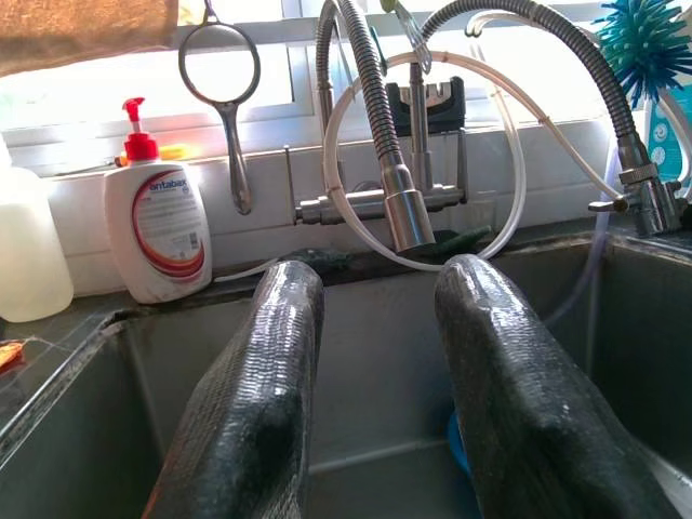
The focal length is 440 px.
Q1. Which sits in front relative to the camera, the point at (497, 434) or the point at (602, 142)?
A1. point at (497, 434)

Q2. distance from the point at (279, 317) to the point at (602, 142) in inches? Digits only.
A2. 22.1

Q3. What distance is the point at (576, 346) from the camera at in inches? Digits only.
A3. 19.4

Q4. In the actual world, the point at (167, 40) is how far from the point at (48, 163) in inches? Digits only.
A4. 8.0

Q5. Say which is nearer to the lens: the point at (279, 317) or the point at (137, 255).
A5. point at (279, 317)

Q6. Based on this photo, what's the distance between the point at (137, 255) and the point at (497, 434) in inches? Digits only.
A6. 15.2

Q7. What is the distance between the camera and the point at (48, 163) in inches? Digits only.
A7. 18.6

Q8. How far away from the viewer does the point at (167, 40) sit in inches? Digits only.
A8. 16.2

